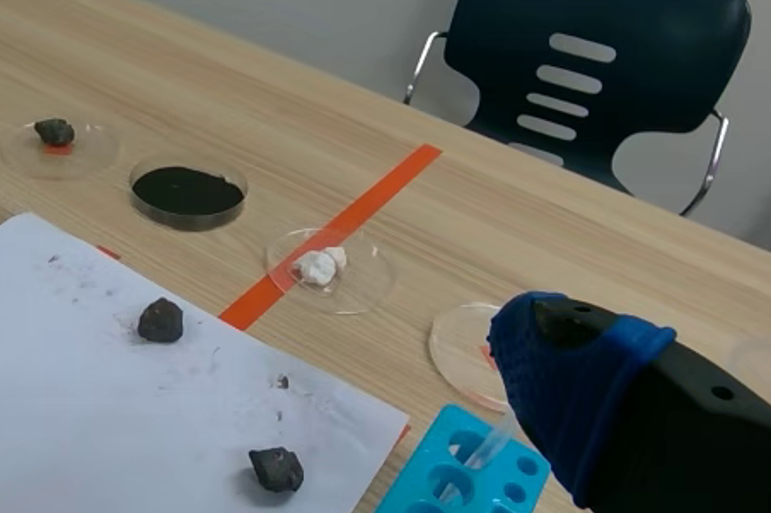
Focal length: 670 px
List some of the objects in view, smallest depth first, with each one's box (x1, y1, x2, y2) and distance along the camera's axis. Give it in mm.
- black rock: [249, 447, 304, 493], 324 mm
- black rock: [136, 298, 184, 344], 390 mm
- clear petri dish: [428, 302, 508, 412], 432 mm
- orange tape strip: [220, 145, 442, 331], 448 mm
- white rock: [292, 251, 338, 288], 451 mm
- clear petri dish: [266, 228, 396, 315], 471 mm
- clear petri dish: [130, 153, 249, 232], 506 mm
- dish of black powder: [131, 165, 244, 216], 507 mm
- black rock: [34, 118, 75, 147], 528 mm
- clear petri dish: [0, 114, 119, 181], 543 mm

